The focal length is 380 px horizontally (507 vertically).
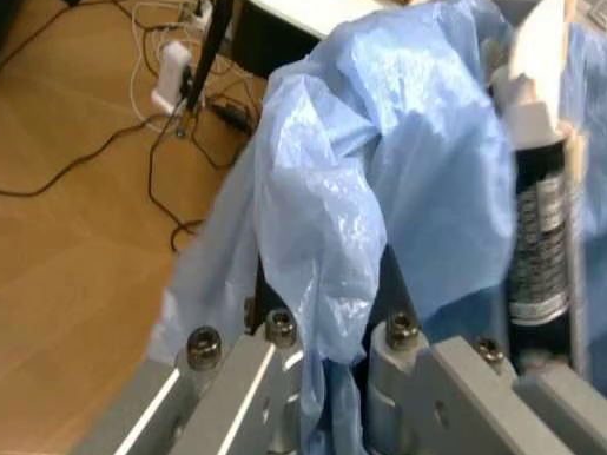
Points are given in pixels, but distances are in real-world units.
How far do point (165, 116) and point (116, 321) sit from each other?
0.588 m

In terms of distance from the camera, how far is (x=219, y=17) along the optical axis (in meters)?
0.964

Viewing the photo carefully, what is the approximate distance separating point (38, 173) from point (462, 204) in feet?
3.665

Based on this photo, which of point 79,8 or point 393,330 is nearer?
point 393,330

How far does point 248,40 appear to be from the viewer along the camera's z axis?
0.890 ft

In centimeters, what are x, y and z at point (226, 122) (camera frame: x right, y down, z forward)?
(-28.1, -29.0, 139.2)

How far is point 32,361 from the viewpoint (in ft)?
2.498

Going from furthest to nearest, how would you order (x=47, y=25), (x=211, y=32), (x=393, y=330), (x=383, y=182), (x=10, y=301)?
1. (x=47, y=25)
2. (x=211, y=32)
3. (x=10, y=301)
4. (x=383, y=182)
5. (x=393, y=330)

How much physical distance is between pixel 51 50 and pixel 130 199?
497mm

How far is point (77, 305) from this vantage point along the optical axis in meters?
0.854

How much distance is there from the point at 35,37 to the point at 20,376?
2.779ft

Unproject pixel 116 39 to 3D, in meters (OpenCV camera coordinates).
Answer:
(-0.667, -0.501, 1.328)

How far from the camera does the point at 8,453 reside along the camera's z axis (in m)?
0.677

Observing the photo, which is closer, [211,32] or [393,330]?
[393,330]

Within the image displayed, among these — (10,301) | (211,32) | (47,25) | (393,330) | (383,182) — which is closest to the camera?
(393,330)

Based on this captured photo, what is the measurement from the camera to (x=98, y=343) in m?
0.836

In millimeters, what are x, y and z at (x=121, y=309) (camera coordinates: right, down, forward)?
(-437, 148, 896)

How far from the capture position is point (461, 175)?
0.128 m

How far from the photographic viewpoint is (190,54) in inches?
48.39

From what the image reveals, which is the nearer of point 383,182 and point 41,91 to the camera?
point 383,182

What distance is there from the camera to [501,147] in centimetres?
12.6

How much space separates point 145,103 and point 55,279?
56.4 centimetres

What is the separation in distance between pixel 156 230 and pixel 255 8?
2.878ft
